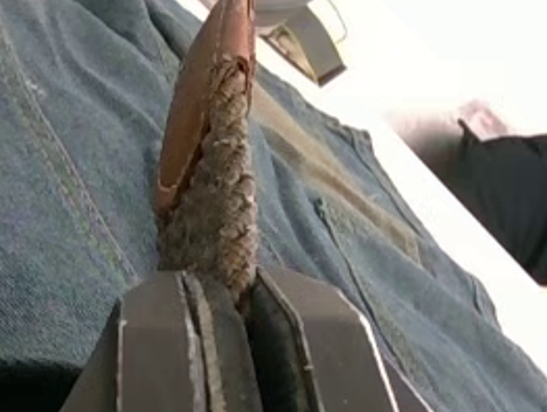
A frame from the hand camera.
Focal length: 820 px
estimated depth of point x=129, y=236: 20.8 centimeters
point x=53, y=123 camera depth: 22.3 centimeters
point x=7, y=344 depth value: 14.1 centimeters
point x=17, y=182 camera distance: 18.7 centimeters
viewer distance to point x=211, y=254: 10.0 centimeters
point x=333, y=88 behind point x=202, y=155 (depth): 63.5 centimeters
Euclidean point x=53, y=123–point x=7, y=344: 9.5 centimeters
